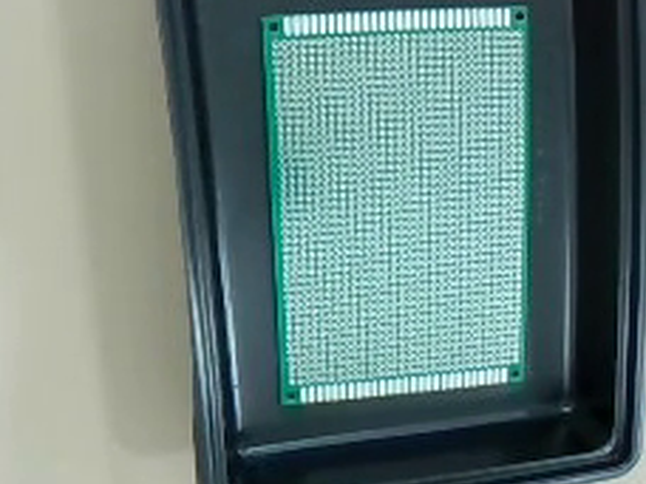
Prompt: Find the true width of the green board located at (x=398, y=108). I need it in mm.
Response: I'd put it at 79 millimetres.

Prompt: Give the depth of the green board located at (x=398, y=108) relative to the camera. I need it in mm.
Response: 291 millimetres, roughly.

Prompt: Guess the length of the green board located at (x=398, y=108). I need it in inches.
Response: Around 4.6 inches, longest side.

